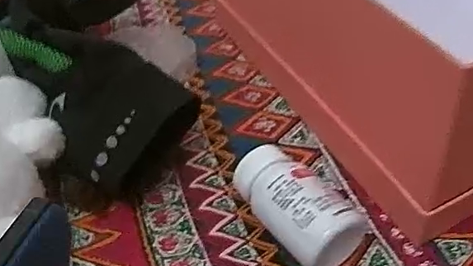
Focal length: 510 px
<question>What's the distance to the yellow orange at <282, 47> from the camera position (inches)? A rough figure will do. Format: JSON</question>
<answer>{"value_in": null}</answer>
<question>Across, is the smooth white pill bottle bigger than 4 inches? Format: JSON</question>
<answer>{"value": false}</answer>
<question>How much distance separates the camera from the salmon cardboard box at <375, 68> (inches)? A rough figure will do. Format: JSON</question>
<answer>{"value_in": 12}</answer>
